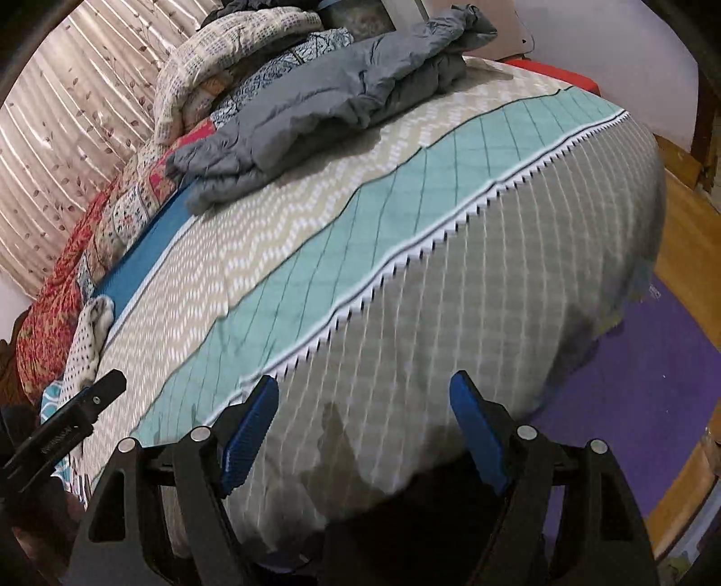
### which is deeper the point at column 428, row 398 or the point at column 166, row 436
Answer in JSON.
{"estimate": "point at column 166, row 436"}

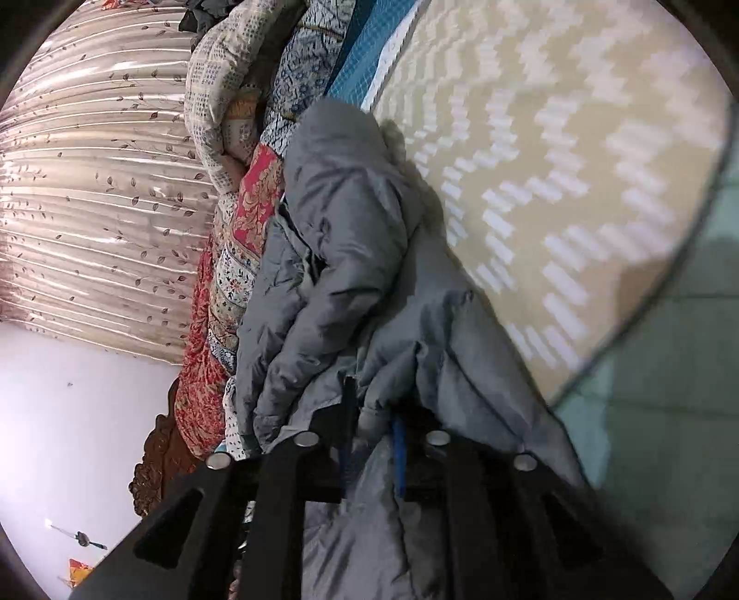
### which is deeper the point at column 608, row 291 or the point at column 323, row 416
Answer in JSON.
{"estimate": "point at column 323, row 416"}

